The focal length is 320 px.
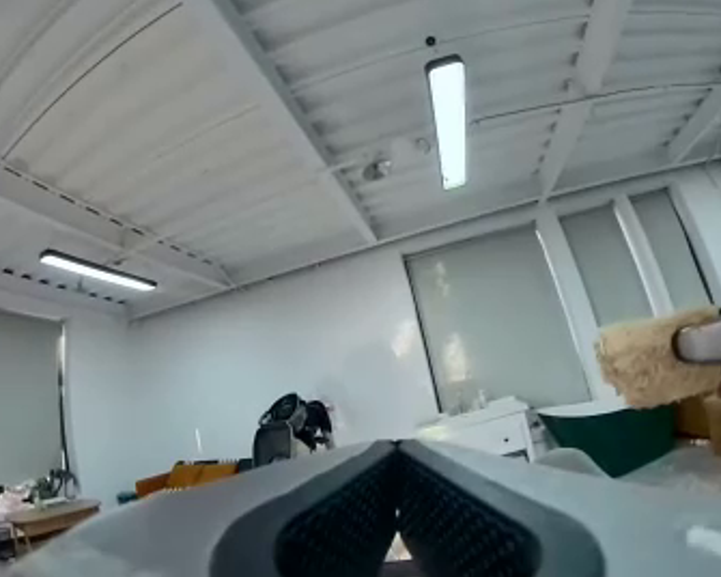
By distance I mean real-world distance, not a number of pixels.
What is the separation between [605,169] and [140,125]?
3905 mm

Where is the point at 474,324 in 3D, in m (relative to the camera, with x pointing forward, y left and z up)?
(3.117, -1.138, -0.364)

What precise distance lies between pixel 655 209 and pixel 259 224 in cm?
414.6

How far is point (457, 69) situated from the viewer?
126.5 cm

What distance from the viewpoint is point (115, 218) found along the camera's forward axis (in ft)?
7.480

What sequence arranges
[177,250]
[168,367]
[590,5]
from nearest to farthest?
[590,5] < [177,250] < [168,367]

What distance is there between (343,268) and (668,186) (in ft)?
12.519

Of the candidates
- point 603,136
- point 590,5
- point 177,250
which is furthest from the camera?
point 177,250

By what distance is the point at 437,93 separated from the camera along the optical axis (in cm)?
140.5

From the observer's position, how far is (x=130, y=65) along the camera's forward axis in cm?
119.9

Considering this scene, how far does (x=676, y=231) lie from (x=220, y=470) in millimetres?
5611

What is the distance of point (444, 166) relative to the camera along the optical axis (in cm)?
200.8

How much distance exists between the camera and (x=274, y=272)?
355.7cm

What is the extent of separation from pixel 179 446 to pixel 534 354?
13.885ft

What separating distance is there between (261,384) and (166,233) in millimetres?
1866

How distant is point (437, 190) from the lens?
2.868 meters

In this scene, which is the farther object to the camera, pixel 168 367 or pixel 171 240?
pixel 168 367

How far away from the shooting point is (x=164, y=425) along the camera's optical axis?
12.161 feet

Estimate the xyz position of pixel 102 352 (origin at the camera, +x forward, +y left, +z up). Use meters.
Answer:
(3.617, 3.362, -0.849)

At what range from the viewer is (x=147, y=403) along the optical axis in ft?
12.565

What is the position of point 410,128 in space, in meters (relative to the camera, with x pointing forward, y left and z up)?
(2.043, -0.330, 1.097)

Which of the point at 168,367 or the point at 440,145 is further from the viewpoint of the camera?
the point at 168,367
